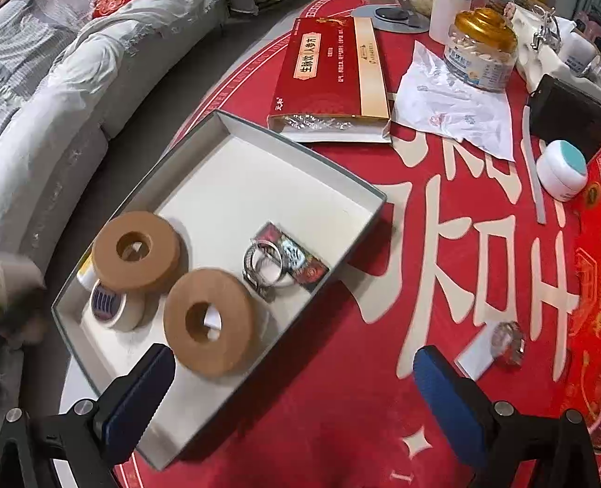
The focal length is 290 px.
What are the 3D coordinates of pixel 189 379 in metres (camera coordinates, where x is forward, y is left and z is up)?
(0.208, 0.092, -0.112)

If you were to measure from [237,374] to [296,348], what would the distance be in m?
0.051

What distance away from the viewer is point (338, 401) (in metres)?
0.193

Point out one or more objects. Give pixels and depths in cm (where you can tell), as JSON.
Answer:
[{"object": "small white roll", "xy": [110, 306], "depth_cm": 24.1}, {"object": "metal ring", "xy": [264, 265]}]

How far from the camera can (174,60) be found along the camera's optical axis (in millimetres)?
919

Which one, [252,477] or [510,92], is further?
[510,92]

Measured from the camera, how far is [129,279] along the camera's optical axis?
207 mm

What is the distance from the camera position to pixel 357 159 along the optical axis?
272mm

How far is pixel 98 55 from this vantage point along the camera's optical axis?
23.22 inches

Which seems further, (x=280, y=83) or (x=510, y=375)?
(x=280, y=83)

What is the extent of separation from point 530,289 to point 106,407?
30.4cm

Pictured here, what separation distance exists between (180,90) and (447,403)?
4.396 ft

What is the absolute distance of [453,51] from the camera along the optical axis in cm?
28.4

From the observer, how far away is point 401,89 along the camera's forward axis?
0.986ft

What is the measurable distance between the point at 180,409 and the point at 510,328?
11.13 inches

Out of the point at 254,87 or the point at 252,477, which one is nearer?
the point at 252,477

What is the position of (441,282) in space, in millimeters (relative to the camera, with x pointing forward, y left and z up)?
(217, -117, -30)

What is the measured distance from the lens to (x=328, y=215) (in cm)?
25.0
